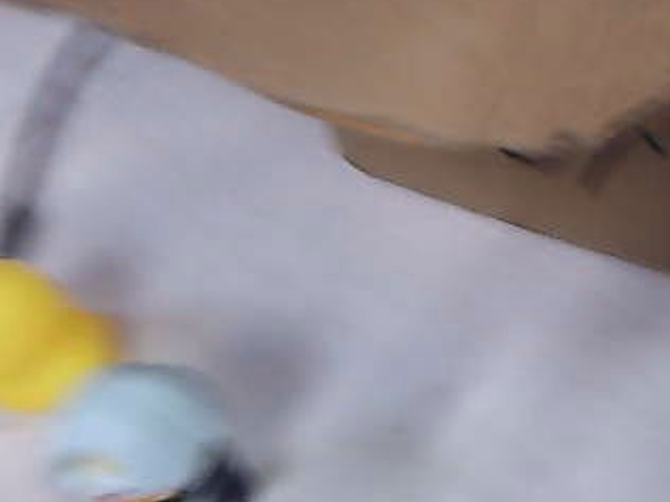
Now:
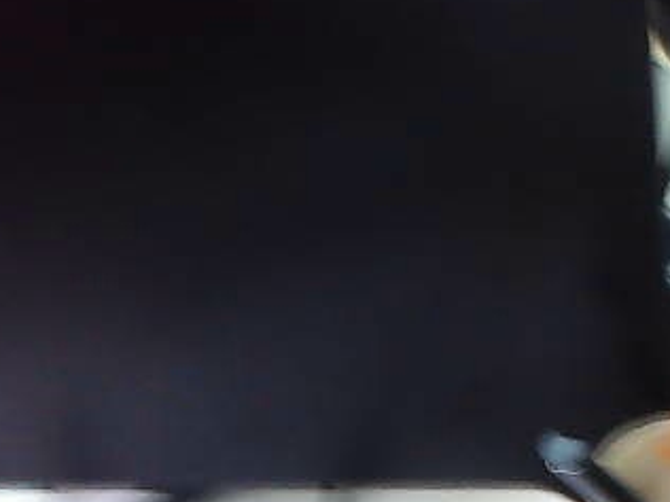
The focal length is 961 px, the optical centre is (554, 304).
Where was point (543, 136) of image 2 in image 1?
out of view
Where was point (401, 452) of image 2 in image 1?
out of view
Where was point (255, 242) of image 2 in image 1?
out of view
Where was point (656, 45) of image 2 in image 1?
out of view
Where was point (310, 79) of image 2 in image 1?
out of view
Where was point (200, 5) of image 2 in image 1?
out of view
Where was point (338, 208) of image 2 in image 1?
out of view
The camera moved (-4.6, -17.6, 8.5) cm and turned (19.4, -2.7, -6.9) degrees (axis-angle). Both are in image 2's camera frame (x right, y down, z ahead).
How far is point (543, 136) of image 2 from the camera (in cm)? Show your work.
Same point in image 1: out of view, so can't triangulate
Depth by eye ≈ 33.2 cm
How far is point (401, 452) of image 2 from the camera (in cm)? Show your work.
Same point in image 1: out of view, so can't triangulate
Depth by eye ≈ 43.1 cm
